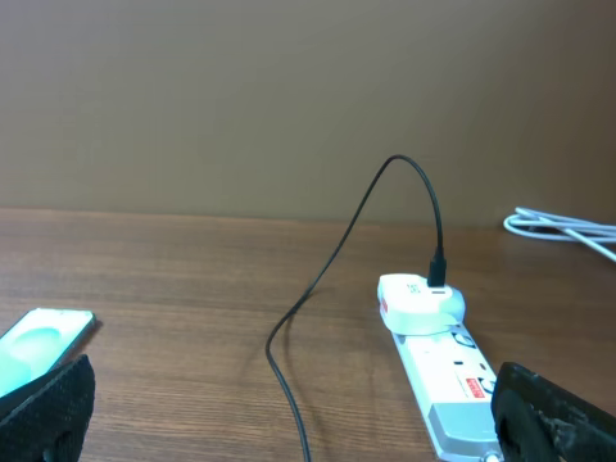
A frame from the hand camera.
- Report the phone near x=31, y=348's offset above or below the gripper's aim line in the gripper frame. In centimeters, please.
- It's 17.1 cm down in the gripper's frame.
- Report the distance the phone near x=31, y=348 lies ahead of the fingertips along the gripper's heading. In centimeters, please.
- That'd be 20.9 cm.
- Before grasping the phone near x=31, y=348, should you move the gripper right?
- no
